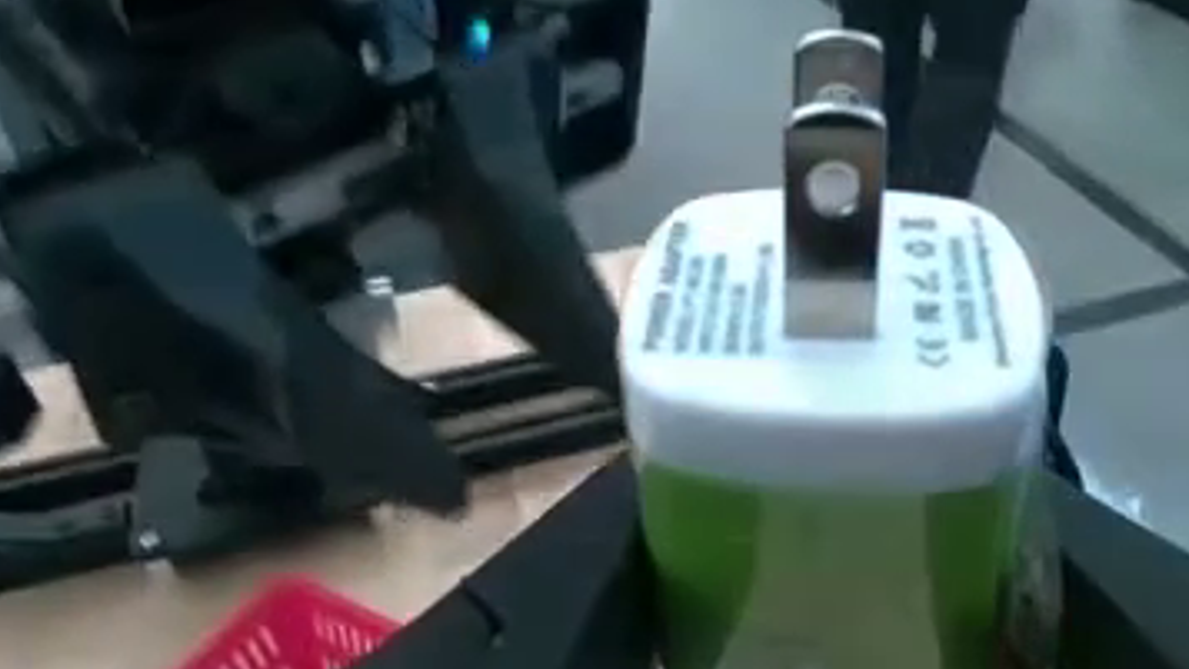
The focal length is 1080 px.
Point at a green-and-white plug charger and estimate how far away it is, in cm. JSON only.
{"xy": [834, 470], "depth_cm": 7.3}
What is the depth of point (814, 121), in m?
0.070
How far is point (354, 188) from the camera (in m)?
0.226
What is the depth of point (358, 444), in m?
0.173
